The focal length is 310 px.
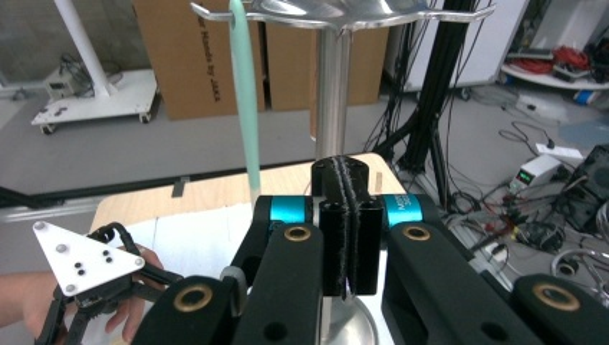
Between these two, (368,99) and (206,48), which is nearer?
(206,48)

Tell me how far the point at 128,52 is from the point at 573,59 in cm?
319.1

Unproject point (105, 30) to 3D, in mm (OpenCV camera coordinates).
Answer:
(-1462, -1032, 2272)

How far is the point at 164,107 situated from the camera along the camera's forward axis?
209.4 cm

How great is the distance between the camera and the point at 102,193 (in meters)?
1.459

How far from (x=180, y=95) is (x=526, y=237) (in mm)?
1902

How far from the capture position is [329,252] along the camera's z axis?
84 mm

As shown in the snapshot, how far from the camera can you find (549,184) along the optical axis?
1447mm

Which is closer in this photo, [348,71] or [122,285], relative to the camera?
[348,71]

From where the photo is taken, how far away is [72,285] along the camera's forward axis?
0.869 ft

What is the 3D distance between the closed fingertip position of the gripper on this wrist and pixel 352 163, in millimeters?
17

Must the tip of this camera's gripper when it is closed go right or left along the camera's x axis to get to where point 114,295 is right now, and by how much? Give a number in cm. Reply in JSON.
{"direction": "left", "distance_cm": 19.8}

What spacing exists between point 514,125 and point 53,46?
10.312 ft

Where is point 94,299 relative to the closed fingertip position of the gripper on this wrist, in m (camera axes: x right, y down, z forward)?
(-0.211, 0.116, 0.185)

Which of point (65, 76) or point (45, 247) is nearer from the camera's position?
point (45, 247)

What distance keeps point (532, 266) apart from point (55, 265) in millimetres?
1441

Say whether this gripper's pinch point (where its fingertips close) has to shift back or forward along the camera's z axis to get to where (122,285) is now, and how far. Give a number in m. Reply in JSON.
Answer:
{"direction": "forward", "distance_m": 0.193}

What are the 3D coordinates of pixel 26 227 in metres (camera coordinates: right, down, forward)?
(-1.187, 0.240, 1.322)

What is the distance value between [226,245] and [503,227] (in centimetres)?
126.3

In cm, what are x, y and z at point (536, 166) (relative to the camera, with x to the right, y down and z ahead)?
(104.2, -2.5, 139.5)

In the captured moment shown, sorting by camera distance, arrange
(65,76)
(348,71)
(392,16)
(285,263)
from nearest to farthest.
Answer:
1. (285,263)
2. (392,16)
3. (348,71)
4. (65,76)

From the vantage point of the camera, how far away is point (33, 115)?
6.643 ft

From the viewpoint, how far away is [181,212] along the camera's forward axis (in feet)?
1.920

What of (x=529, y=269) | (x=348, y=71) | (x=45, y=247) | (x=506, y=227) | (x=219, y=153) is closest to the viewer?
(x=348, y=71)

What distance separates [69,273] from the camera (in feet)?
0.874

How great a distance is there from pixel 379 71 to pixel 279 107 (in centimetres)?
68.0

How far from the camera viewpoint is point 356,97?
2.072 m
